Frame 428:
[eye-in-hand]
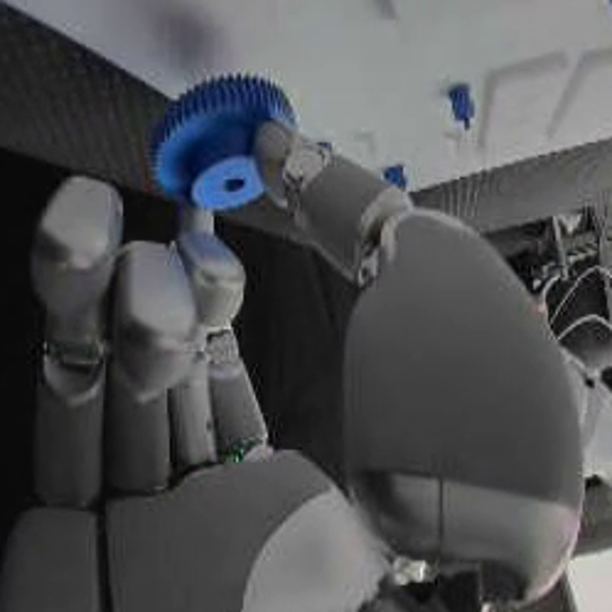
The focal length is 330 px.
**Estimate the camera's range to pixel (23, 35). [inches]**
3

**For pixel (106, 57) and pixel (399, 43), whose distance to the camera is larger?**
pixel (399, 43)

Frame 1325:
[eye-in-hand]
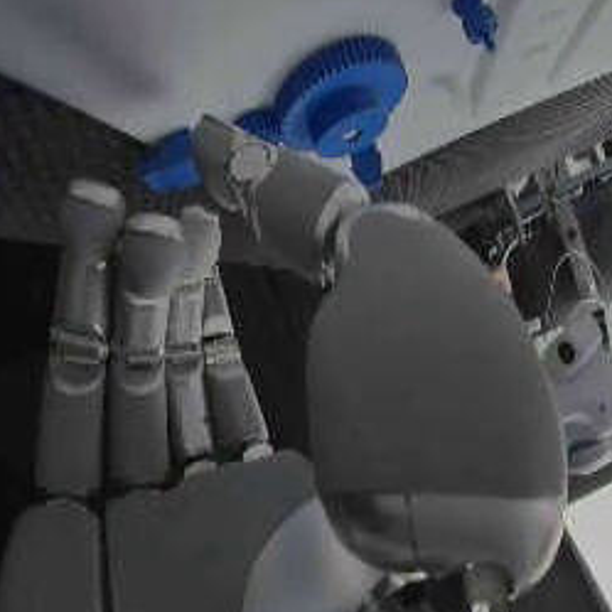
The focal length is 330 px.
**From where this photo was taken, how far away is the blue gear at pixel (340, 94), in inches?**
5

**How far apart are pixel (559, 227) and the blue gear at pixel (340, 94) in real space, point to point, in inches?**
54

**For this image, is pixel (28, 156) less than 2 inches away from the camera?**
No.

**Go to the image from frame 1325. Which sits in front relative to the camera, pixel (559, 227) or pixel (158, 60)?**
pixel (158, 60)

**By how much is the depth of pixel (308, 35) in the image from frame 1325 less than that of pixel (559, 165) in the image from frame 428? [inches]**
9

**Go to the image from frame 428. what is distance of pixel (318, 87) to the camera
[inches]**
7

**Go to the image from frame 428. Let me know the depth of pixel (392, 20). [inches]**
5

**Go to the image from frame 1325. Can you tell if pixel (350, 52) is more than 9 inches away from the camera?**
No.

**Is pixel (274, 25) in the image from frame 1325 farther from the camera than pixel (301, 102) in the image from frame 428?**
No.

